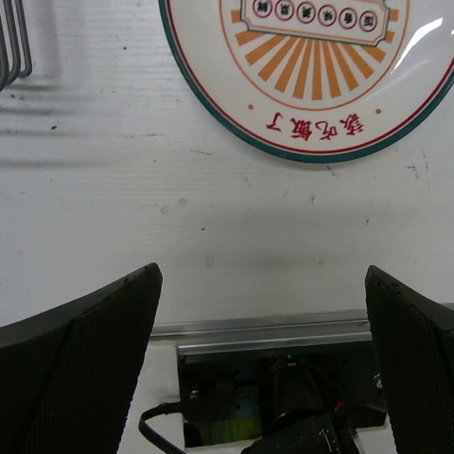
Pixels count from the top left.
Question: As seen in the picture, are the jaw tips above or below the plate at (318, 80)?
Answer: below

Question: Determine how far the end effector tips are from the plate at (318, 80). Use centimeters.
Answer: approximately 16.0 centimetres

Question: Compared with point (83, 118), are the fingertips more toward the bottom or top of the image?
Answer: bottom

